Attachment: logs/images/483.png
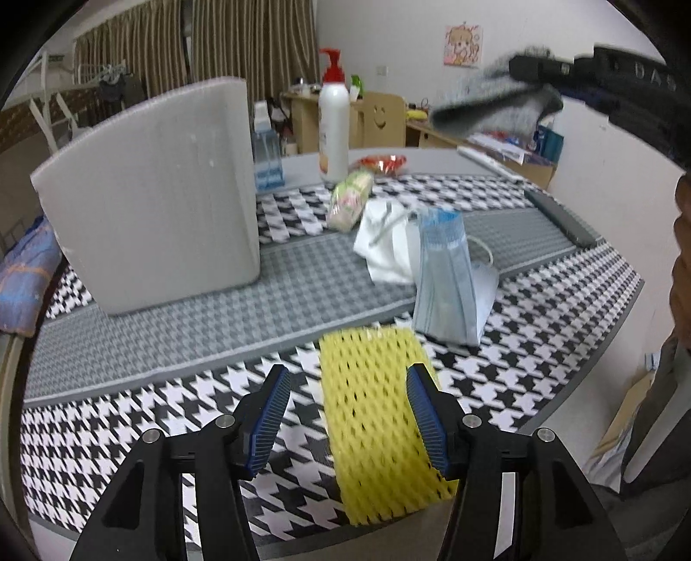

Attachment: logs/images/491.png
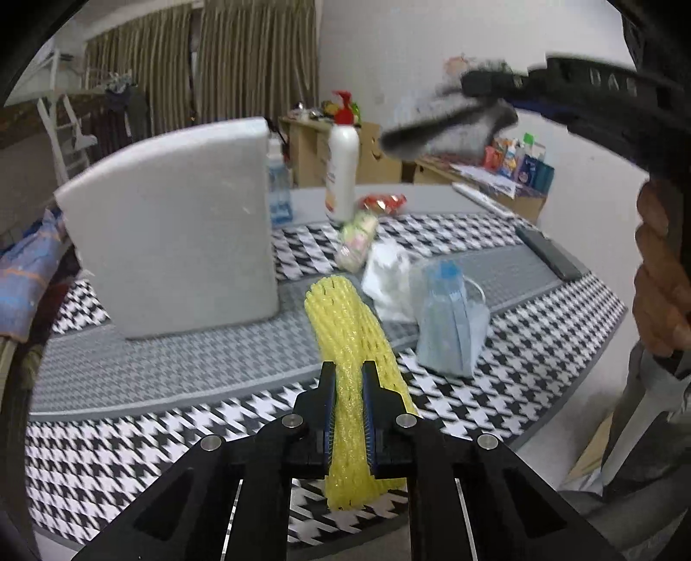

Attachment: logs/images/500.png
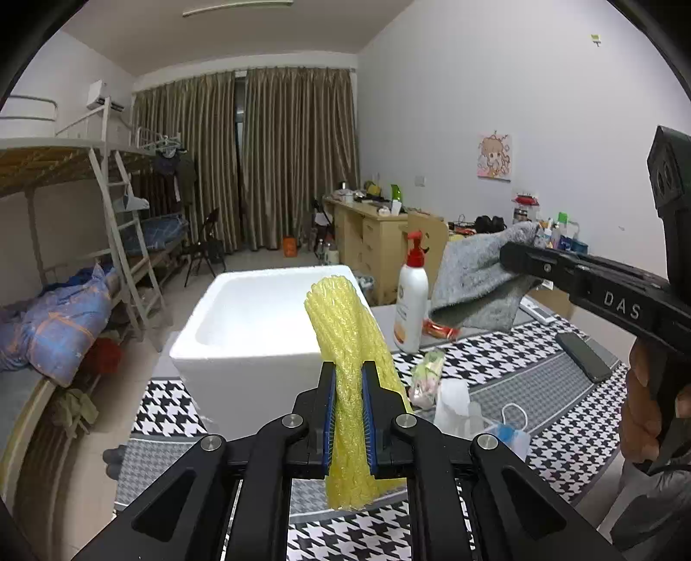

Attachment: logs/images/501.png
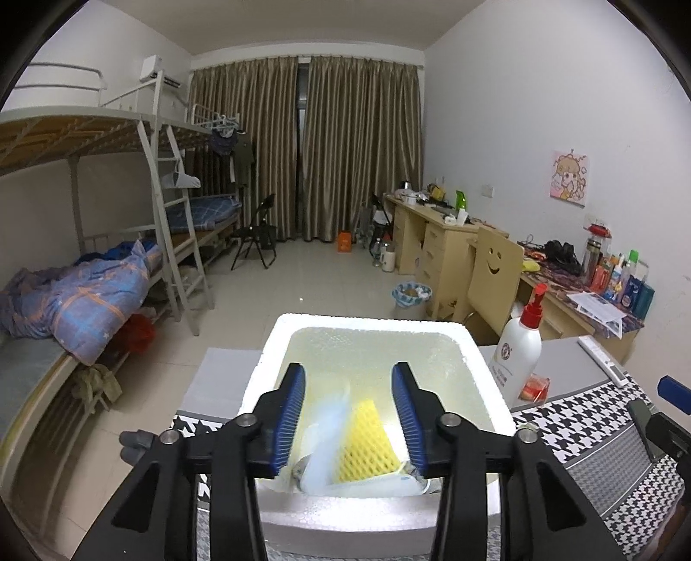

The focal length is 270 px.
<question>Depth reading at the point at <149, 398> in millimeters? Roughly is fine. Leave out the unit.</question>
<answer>1079</answer>
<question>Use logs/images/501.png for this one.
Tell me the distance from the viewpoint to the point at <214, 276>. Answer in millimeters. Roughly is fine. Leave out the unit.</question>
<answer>2491</answer>
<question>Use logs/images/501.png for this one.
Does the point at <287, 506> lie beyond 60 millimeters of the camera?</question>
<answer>yes</answer>
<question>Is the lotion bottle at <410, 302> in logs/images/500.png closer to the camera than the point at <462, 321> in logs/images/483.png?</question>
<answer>no</answer>
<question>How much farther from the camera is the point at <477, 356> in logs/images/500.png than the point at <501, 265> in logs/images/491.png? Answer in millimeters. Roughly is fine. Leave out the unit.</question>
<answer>80</answer>
